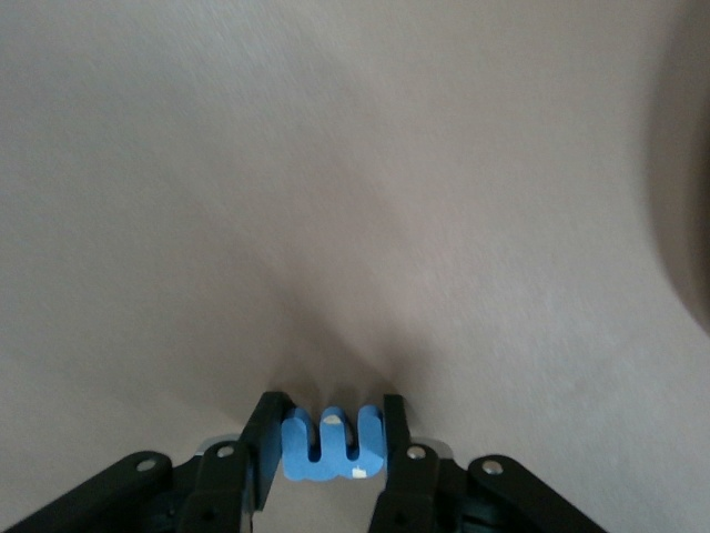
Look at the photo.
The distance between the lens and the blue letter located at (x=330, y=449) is 13.9 centimeters.
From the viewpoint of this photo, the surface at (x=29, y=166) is 14.6 centimeters away.
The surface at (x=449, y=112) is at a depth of 14.1 centimeters.
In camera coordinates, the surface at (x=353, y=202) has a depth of 14.6 centimeters.
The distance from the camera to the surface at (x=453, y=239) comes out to 14.7 centimeters.
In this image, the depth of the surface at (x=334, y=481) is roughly 15.5 centimeters.
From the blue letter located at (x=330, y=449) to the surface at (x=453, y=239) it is 8.0 centimeters.
